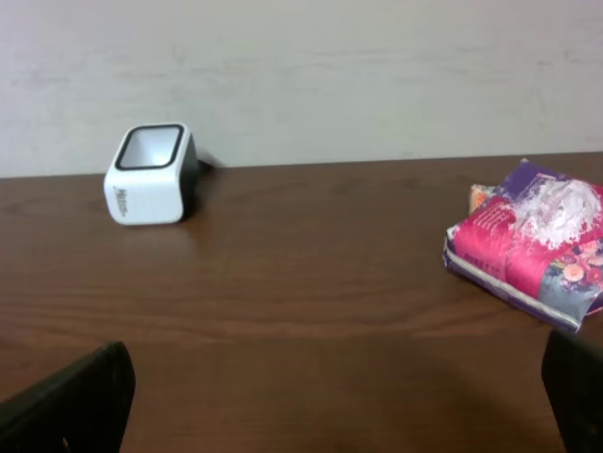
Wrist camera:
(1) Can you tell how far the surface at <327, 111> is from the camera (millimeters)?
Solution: 566
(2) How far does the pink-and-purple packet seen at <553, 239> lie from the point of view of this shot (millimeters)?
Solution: 299
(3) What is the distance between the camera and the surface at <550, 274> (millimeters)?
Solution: 288
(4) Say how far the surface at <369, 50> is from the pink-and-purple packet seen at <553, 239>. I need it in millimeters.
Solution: 341
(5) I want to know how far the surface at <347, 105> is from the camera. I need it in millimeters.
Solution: 560
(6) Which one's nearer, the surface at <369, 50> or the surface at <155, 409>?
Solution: surface at <155, 409>
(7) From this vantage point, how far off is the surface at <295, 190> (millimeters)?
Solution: 546
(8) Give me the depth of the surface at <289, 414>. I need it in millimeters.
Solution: 268
